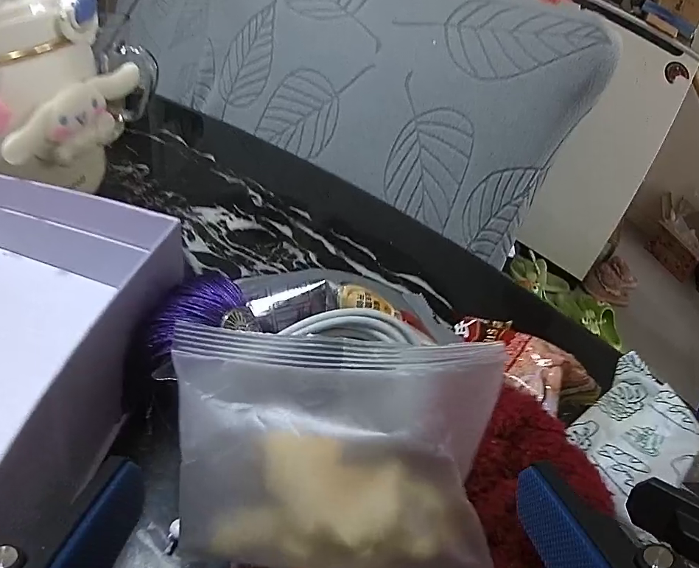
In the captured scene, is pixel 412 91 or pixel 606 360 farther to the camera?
pixel 412 91

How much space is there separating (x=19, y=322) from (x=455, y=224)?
346 mm

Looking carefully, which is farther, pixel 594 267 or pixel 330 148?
pixel 594 267

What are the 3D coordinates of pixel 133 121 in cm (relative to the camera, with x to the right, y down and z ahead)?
(-20.0, -15.9, 37.4)

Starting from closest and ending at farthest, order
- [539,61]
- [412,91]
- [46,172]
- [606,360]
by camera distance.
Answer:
[46,172] → [606,360] → [539,61] → [412,91]

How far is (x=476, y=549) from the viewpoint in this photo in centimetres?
10.3

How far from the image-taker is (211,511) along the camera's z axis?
0.106 m

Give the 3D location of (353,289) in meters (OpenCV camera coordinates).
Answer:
(0.001, 0.002, 0.181)

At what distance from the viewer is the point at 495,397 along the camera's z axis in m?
0.109

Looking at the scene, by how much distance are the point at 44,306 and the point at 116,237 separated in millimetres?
59

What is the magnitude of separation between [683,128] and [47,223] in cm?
260.0

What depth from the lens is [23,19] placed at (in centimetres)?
16.0

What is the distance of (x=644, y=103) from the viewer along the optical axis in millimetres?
1109

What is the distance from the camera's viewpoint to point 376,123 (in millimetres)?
412

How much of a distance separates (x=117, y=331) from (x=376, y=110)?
1.104 ft

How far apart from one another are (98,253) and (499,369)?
0.638ft

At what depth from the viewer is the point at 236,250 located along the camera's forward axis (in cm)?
26.3

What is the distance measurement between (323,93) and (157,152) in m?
0.180

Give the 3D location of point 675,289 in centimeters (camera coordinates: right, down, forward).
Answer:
(166.2, -1.6, 186.7)

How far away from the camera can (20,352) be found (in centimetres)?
17.6

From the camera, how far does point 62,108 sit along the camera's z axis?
19.3 cm

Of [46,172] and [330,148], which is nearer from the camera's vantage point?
[46,172]

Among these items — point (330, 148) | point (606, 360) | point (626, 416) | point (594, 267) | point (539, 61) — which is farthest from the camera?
point (594, 267)
